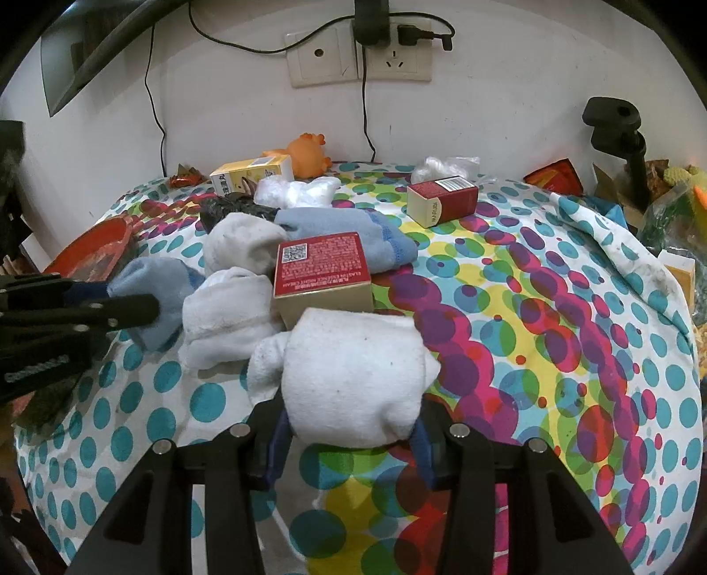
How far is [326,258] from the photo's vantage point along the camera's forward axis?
13.0cm

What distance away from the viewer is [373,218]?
0.639ft

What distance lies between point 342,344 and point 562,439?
0.125 meters

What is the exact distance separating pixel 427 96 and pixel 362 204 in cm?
16.6

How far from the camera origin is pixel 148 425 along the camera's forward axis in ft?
0.394

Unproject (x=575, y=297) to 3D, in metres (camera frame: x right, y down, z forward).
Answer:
(0.170, -0.006, 0.152)

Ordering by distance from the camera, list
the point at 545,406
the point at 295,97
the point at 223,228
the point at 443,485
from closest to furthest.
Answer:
the point at 443,485, the point at 545,406, the point at 223,228, the point at 295,97

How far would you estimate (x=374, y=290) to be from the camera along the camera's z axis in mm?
174

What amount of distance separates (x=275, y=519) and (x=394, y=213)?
0.241 metres

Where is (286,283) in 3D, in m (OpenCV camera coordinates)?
(-0.028, -0.010, 0.122)

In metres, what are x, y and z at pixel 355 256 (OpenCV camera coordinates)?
(0.003, -0.023, 0.129)

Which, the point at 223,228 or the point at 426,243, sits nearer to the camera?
the point at 223,228

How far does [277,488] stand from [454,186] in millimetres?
248

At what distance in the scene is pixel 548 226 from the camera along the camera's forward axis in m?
0.210

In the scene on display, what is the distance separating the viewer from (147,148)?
13.41 inches

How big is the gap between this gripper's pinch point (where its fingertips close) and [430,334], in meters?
0.053

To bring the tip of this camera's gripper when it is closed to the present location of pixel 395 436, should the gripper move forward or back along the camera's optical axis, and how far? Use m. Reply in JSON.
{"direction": "back", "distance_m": 0.037}

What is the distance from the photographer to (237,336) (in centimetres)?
12.2

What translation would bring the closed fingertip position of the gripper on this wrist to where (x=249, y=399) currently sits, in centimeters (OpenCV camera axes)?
(-5.4, 1.3, 0.2)

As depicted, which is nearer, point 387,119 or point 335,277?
point 335,277

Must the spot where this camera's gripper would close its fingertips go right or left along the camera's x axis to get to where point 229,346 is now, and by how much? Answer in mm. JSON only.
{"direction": "left", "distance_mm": 59}

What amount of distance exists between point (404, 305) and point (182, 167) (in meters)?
0.445

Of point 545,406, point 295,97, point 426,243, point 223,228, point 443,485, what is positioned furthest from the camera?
point 295,97

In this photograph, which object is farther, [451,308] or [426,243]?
[426,243]

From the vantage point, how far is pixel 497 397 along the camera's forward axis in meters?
0.118

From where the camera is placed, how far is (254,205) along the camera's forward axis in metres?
0.204

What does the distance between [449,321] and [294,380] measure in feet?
0.335
